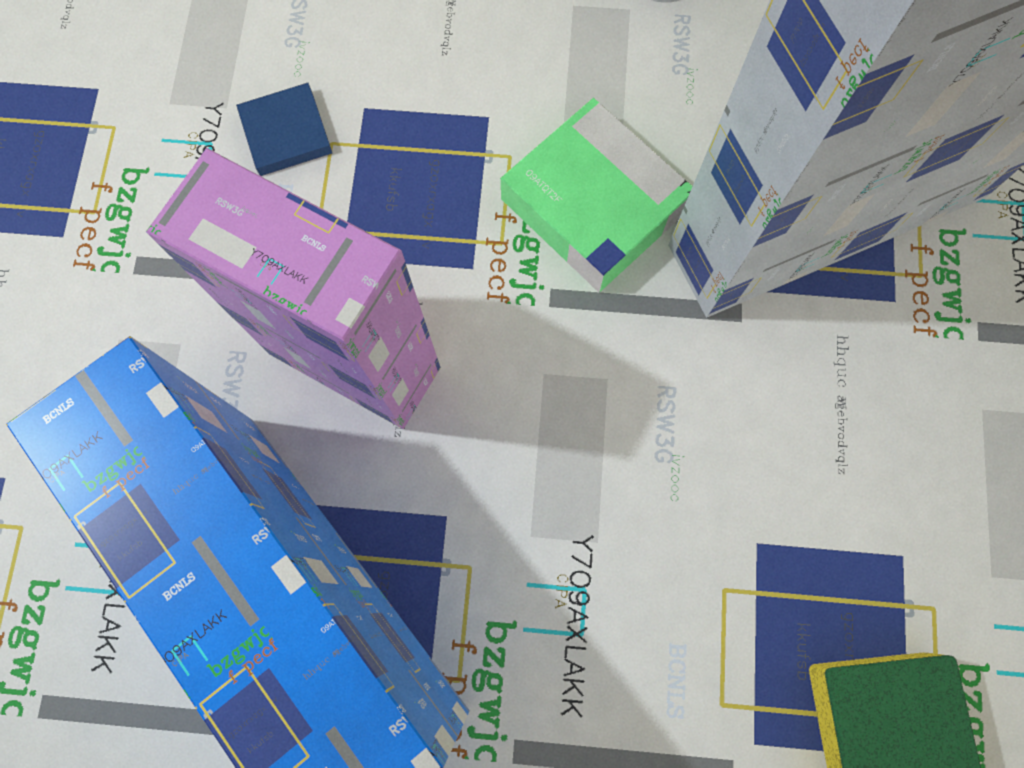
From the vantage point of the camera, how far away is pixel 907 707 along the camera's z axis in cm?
41.1

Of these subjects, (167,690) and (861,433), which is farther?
(861,433)

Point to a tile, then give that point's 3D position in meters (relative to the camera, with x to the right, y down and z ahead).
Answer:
(284,129), at (-0.140, -0.157, 0.518)

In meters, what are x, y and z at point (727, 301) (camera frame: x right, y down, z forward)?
(0.123, -0.047, 0.478)

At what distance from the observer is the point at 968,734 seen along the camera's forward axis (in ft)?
1.339

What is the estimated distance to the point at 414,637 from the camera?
1.468 ft

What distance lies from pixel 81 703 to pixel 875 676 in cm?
40.9

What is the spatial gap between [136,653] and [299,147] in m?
0.305

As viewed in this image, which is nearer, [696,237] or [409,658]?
[409,658]

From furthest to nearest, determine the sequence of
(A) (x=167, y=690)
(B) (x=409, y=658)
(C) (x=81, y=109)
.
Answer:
(C) (x=81, y=109), (A) (x=167, y=690), (B) (x=409, y=658)

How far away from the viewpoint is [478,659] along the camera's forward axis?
44.8 cm

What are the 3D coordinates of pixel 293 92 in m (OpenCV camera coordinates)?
(-0.137, -0.182, 0.525)

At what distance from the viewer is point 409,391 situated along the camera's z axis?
44.8 cm

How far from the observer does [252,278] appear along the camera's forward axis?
0.322m

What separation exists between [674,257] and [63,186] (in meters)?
0.379

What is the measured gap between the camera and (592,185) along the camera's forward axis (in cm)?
48.6

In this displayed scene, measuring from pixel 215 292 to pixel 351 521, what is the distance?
0.505 ft

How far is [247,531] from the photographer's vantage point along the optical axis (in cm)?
30.9
